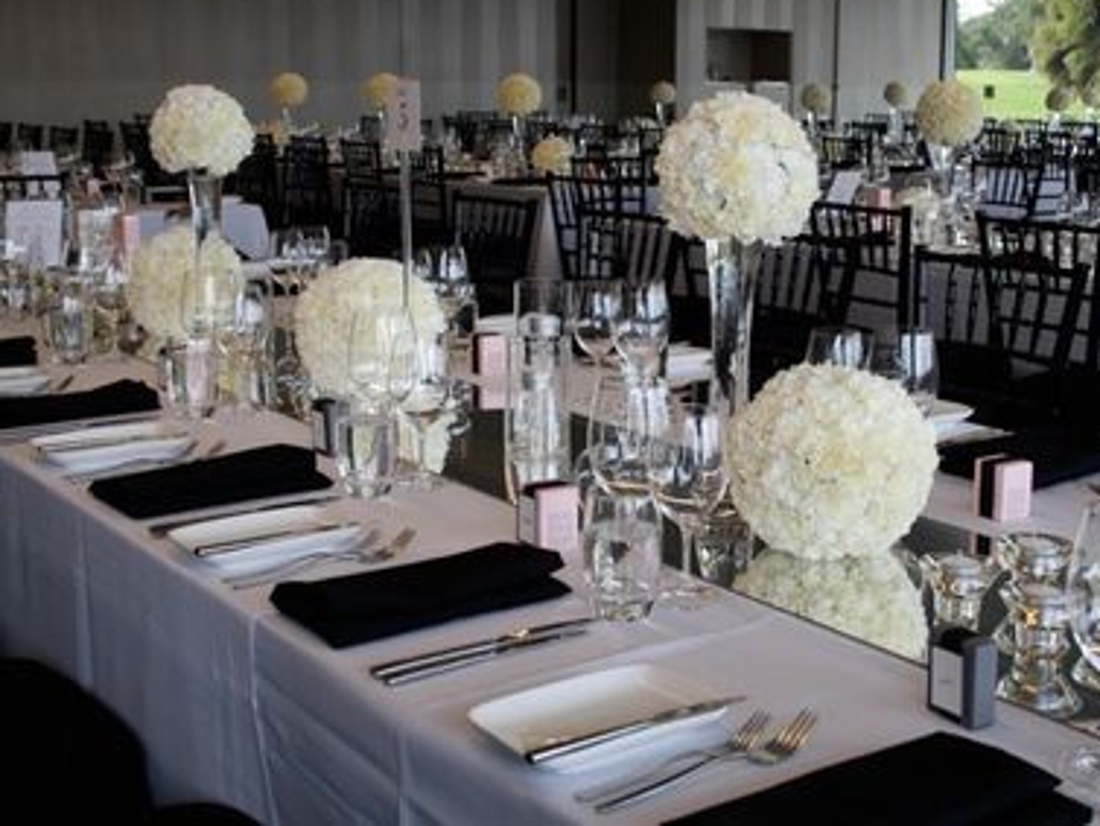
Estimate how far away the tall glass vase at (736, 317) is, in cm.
266.0
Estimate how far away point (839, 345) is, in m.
2.611
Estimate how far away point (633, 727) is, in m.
1.536
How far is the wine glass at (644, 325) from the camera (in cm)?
315.8
